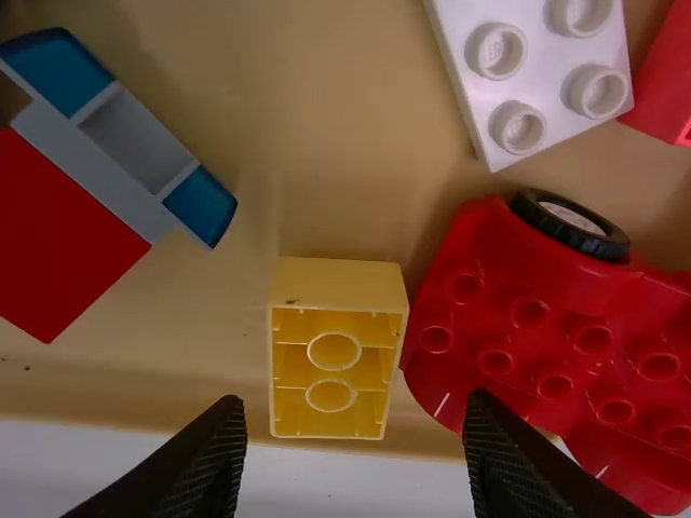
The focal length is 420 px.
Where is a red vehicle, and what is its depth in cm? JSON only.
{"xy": [538, 310], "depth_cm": 10.0}
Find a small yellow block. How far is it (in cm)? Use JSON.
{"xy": [337, 312], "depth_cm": 10.4}
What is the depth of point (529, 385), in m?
0.112
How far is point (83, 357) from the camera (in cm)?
13.3
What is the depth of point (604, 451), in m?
0.116
